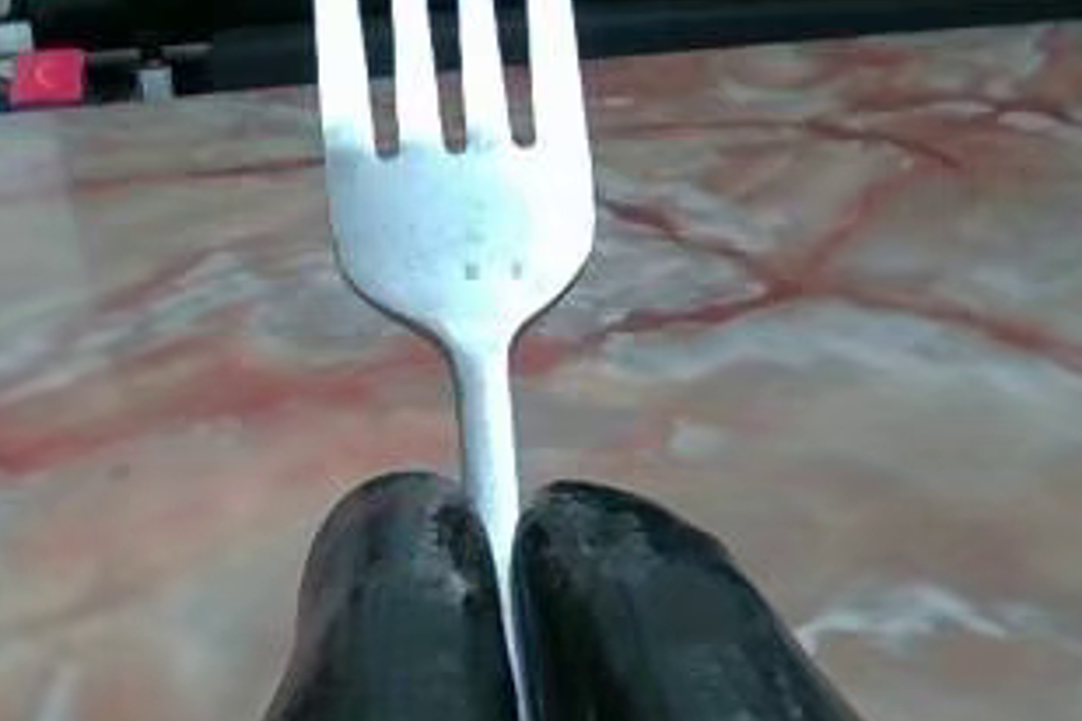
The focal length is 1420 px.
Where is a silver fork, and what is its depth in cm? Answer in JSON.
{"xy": [474, 236], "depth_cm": 12.0}
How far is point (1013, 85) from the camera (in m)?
0.71
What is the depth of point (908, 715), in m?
0.30
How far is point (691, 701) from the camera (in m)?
0.07
